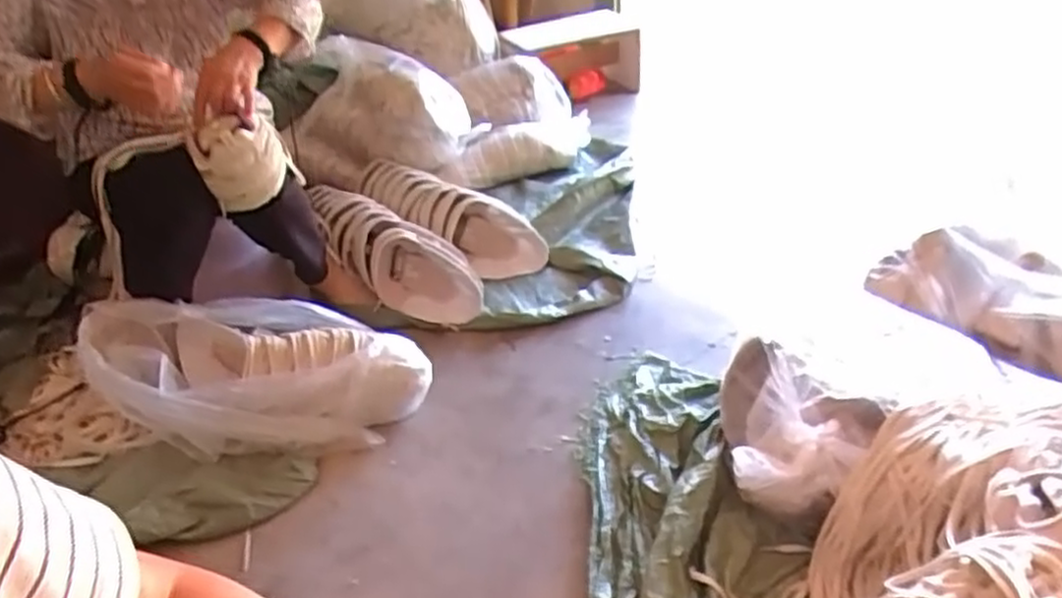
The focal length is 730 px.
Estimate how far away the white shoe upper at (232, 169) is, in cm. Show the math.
Edge pixels: (217, 117), (265, 205)
Real span ≈ 15.0 cm
Apparent span = √((265 - 217)² + (205 - 117)²) = 100 px
Depth = focal length · real span / apparent span = 730 · 15.0 / 100 = 109.5 cm
